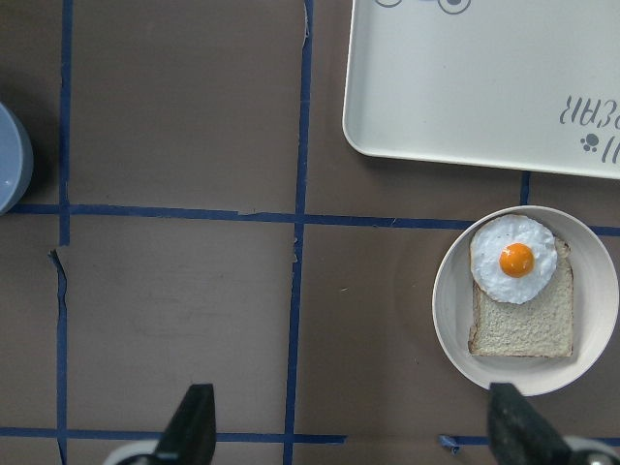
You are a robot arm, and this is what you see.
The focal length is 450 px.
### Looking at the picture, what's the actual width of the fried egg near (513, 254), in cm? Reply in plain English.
Around 8.8 centimeters across.

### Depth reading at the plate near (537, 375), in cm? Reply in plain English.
It's roughly 47.9 centimeters from the lens.

